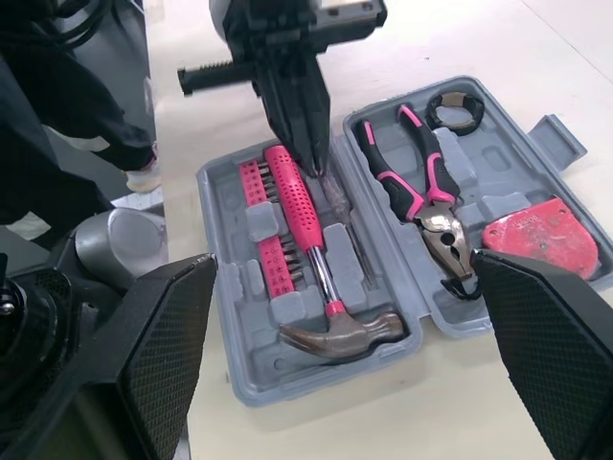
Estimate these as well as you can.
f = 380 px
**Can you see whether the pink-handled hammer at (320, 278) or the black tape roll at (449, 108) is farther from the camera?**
The black tape roll

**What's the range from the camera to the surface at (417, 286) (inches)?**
Roughly 9.1in

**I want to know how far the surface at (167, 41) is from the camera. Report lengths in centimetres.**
Roughly 44.4cm

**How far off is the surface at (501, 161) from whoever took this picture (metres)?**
Roughly 0.271m

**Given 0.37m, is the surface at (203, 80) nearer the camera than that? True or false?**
True

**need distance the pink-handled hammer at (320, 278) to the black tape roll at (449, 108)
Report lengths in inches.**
Roughly 7.2in

